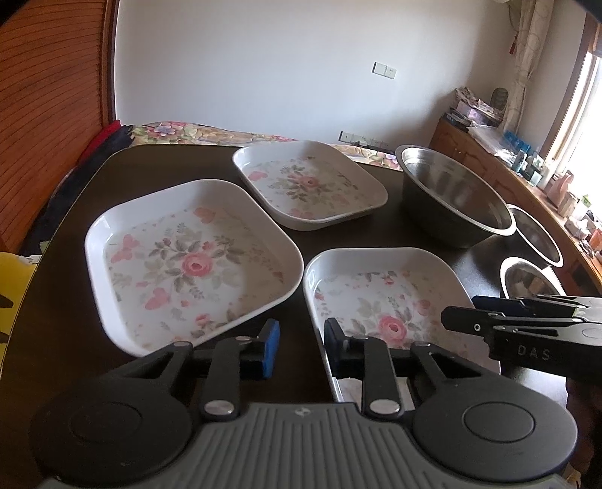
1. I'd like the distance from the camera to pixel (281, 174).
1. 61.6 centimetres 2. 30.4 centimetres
2.
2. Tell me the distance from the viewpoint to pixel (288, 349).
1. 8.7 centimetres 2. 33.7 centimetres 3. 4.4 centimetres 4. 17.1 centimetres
4.
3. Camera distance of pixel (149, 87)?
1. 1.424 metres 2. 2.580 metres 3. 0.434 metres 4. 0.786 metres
1.
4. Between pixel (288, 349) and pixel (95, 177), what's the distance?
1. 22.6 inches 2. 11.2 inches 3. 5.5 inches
2.
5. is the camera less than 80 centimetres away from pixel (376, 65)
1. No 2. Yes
1.
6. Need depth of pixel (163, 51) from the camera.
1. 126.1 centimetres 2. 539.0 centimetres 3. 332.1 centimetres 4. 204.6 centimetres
1.
